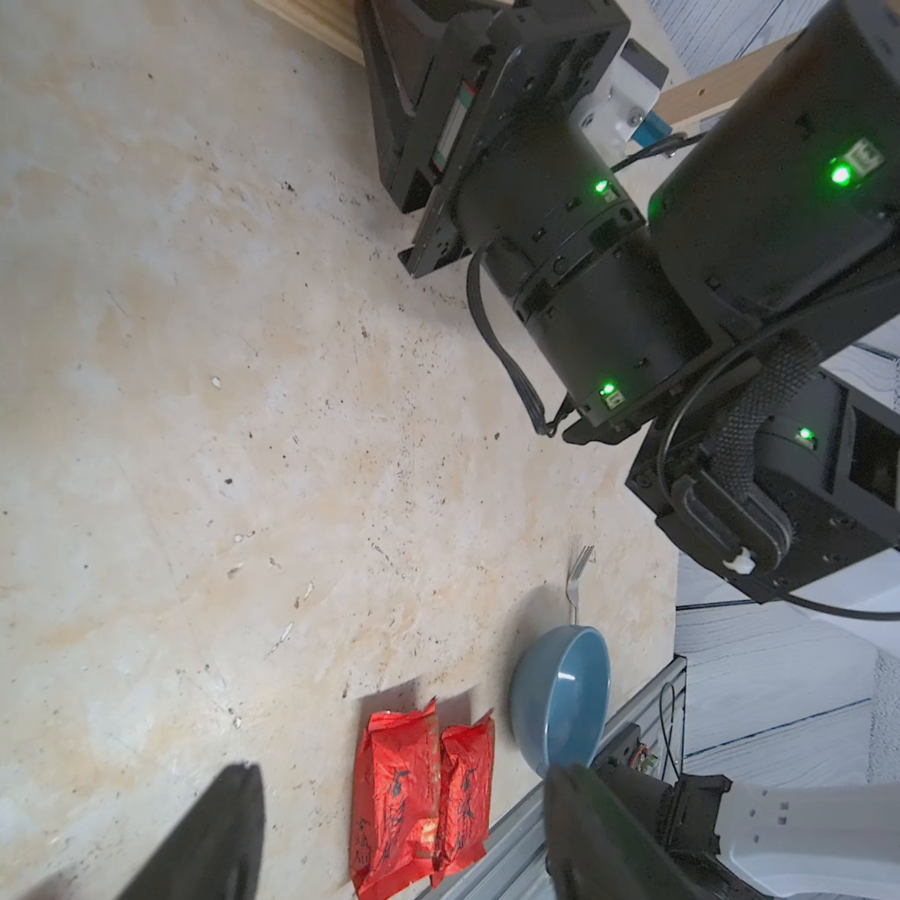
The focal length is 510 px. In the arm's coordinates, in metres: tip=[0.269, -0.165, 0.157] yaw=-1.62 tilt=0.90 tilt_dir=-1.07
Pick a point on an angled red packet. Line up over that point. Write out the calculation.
Angled red packet: pixel (396, 773)
Where the gripper would land: (110, 618)
Offset right in the picture ≈ 0.136 m
Offset up in the picture ≈ -0.105 m
Picture right, in the arm's axes = (cos(yaw), sin(yaw)) = (cos(-1.62), sin(-1.62)) = (-0.049, -0.999)
Picture up, in the arm's axes = (-sin(yaw), cos(yaw)) = (0.999, -0.049)
Move = offset right × picture right + offset up × picture up = 0.136 × (-0.049, -0.999) + (-0.105) × (0.999, -0.049) = (-0.112, -0.131) m
Goal = tip + move = (0.269, -0.165) + (-0.112, -0.131) = (0.157, -0.296) m
Distance to move = √((-0.112)² + (-0.131)²) = 0.172 m
Lined up to begin with (within 0.02 m)? 0.172 ≥ 0.02, so no
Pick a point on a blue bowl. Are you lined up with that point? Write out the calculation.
Blue bowl: pixel (569, 715)
Where the gripper would land: (110, 618)
Offset right in the picture ≈ 0.343 m
Offset up in the picture ≈ -0.145 m
Picture right, in the arm's axes = (cos(yaw), sin(yaw)) = (cos(-1.62), sin(-1.62)) = (-0.049, -0.999)
Picture up, in the arm's axes = (-sin(yaw), cos(yaw)) = (0.999, -0.049)
Move = offset right × picture right + offset up × picture up = 0.343 × (-0.049, -0.999) + (-0.145) × (0.999, -0.049) = (-0.162, -0.336) m
Goal = tip + move = (0.269, -0.165) + (-0.162, -0.336) = (0.107, -0.501) m
Distance to move = √((-0.162)² + (-0.336)²) = 0.373 m
Lined up (within 0.02 m)? 0.373 ≥ 0.02, so no
